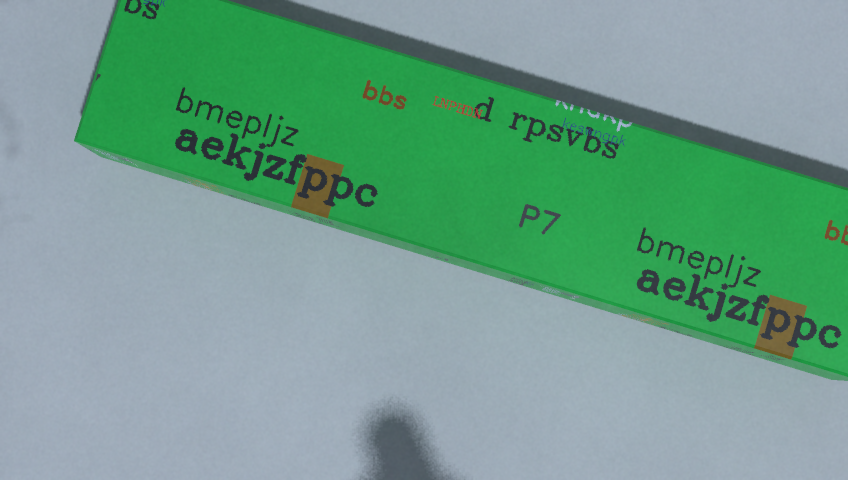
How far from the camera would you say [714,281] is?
1.481ft

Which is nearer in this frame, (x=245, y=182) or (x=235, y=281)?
(x=245, y=182)

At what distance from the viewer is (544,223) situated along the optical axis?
1.484 ft

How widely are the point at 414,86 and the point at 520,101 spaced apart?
2.7cm

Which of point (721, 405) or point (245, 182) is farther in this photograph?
point (721, 405)

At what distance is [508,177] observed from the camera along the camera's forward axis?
453mm

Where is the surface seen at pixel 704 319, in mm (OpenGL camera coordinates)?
(71, -20, -451)

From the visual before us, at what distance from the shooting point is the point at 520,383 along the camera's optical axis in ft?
1.605

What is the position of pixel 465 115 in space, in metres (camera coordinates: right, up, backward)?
(0.011, 0.032, -0.454)

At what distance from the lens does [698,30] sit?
19.49 inches

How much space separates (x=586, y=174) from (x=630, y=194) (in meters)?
0.012

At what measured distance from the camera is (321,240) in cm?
49.2

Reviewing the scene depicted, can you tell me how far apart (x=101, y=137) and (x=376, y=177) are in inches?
2.77

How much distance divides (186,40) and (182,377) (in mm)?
95

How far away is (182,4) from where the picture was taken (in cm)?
45.6

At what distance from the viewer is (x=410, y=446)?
0.488m

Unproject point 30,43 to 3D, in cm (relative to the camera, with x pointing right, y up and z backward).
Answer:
(-10.9, 5.4, -49.5)

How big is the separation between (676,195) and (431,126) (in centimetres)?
6.4

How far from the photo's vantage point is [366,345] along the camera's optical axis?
49.0 cm

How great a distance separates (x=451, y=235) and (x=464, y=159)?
0.77 inches
